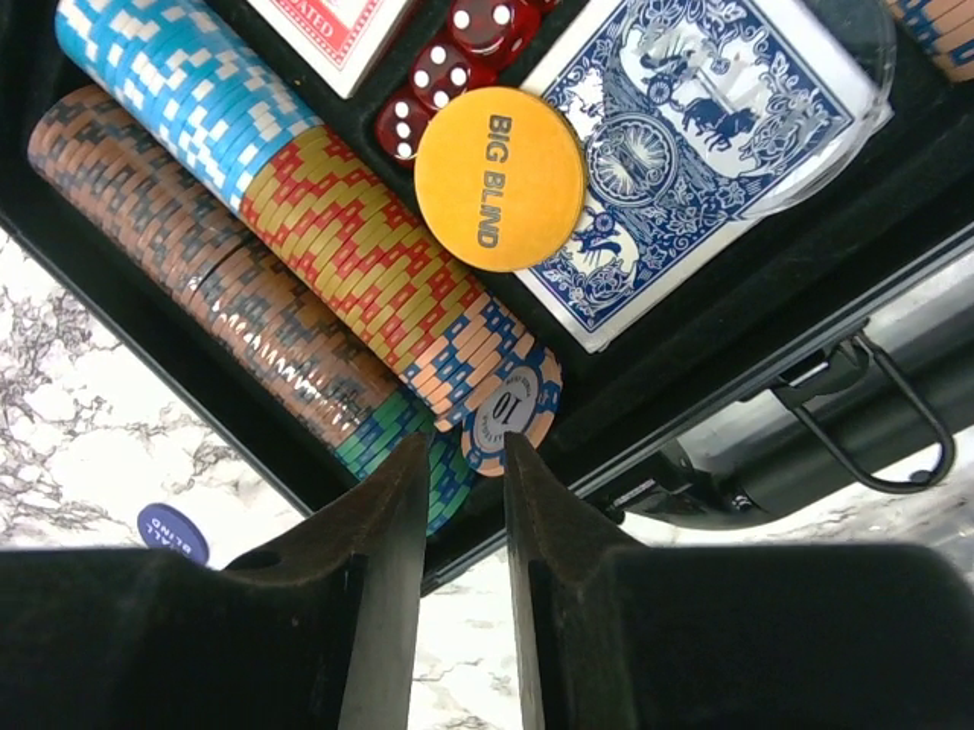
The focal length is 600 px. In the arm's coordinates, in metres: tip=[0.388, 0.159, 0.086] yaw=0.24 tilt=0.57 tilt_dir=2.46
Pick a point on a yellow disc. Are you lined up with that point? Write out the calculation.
Yellow disc: at (498, 160)
Spot straight below the gripper: (502, 400)
Gap right in the picture ≈ -0.006 m
Gap up in the picture ≈ 0.065 m
Picture right, in the arm's axes = (cos(yaw), sin(yaw)) = (cos(0.24), sin(0.24)) = (0.971, 0.238)
Picture up, in the arm's axes = (-sin(yaw), cos(yaw)) = (-0.238, 0.971)
Move = gap right × picture right + gap up × picture up = -0.006 × (0.971, 0.238) + 0.065 × (-0.238, 0.971) = (-0.021, 0.062) m
Target = tip + move = (0.388, 0.159) + (-0.021, 0.062) = (0.367, 0.221) m
Length of the move = √((-0.021)² + 0.062²) = 0.065 m
Lined up (within 0.02 m)? 0.065 ≥ 0.02, so no
